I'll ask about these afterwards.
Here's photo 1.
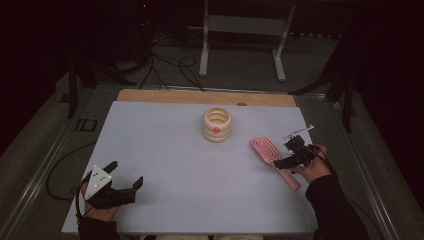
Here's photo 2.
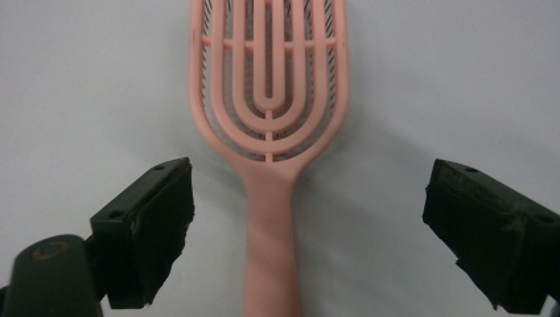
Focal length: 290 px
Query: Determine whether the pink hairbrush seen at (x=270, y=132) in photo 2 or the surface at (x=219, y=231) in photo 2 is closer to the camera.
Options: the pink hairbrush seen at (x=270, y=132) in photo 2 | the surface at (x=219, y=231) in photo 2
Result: the pink hairbrush seen at (x=270, y=132) in photo 2
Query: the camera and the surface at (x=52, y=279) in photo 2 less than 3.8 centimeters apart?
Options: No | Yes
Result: No
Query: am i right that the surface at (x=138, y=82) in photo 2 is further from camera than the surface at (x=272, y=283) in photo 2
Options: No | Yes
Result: Yes
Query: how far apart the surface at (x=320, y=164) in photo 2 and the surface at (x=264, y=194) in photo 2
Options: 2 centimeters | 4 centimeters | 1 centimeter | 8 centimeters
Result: 4 centimeters
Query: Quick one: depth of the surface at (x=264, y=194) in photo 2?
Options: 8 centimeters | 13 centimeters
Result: 13 centimeters
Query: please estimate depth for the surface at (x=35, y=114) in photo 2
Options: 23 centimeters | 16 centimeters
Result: 16 centimeters
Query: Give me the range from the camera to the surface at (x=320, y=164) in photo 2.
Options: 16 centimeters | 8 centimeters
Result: 16 centimeters
